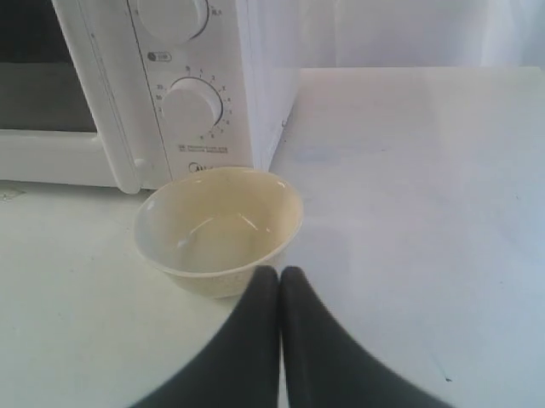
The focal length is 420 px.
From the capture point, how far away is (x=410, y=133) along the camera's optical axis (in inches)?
19.66

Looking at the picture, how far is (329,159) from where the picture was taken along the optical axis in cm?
46.0

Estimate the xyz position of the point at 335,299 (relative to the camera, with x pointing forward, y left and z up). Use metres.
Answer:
(0.301, -0.046, -0.082)

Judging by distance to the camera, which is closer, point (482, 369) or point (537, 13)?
point (482, 369)

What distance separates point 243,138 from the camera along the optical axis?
35.2 centimetres

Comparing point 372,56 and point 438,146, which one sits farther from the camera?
point 372,56

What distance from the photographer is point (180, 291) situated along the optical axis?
1.039 feet

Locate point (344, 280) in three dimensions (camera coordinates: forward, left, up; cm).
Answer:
(31.6, -5.5, -7.1)

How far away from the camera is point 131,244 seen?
36.2 centimetres

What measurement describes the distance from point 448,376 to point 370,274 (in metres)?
0.088

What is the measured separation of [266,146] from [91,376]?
249 millimetres

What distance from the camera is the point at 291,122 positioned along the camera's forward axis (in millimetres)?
538

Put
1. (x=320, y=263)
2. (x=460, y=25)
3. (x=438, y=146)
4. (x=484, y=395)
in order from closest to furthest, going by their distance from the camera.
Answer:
1. (x=484, y=395)
2. (x=320, y=263)
3. (x=438, y=146)
4. (x=460, y=25)

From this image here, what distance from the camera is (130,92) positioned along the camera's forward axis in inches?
13.35

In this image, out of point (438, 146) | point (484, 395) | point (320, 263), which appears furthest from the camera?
point (438, 146)

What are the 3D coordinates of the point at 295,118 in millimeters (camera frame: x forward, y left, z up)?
(547, -32, 88)

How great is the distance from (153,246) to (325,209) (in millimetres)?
158

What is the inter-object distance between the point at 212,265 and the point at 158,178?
0.108 m

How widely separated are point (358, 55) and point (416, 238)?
0.468 meters

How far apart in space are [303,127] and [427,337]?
0.315m

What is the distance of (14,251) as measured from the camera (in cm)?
36.3

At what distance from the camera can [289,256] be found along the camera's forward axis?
0.338 metres
